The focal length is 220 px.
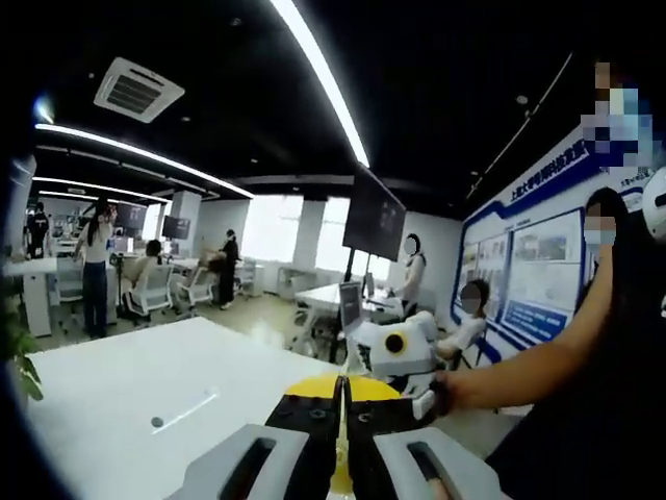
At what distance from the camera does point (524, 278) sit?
1.516m

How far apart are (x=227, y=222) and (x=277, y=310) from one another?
2.876 m

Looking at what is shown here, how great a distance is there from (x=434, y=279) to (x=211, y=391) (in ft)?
13.627

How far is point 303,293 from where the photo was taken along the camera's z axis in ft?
7.992

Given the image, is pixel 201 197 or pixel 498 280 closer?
pixel 498 280

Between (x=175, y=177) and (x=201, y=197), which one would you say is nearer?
(x=175, y=177)

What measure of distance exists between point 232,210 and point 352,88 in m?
4.445

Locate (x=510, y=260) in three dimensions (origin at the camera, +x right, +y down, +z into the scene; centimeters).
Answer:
(179.3, -9.6, 187.4)

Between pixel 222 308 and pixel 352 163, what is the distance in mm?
3131

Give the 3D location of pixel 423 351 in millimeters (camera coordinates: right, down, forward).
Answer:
(93, 96, 235)

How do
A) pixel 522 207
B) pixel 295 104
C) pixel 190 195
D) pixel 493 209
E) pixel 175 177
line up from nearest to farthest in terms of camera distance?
pixel 522 207 → pixel 295 104 → pixel 493 209 → pixel 175 177 → pixel 190 195

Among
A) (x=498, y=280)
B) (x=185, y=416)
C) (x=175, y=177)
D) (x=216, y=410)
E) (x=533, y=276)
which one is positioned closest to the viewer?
(x=185, y=416)

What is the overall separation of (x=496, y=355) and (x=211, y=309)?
3759mm

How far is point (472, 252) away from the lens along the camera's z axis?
3143 mm

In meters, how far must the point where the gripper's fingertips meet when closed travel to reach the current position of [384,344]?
0.148

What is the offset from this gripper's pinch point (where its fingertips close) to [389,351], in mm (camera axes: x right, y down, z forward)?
(58, 49, 127)

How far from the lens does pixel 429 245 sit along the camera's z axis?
13.623ft

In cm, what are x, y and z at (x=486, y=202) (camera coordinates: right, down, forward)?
(221.1, -104.1, 277.8)

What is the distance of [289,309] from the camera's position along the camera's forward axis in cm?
384.0

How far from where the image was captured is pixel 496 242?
7.481 ft

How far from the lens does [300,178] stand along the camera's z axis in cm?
384.5

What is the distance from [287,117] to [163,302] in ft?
8.500

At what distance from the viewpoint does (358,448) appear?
0.052 metres

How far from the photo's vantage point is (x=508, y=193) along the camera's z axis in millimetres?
2019

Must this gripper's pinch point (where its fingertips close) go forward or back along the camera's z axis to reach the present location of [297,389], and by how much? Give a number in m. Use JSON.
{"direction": "back", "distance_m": 0.038}

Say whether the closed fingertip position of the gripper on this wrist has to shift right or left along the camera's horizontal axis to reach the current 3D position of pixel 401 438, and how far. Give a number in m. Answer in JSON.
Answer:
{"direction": "right", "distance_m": 0.020}

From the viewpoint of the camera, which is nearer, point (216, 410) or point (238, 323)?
point (216, 410)
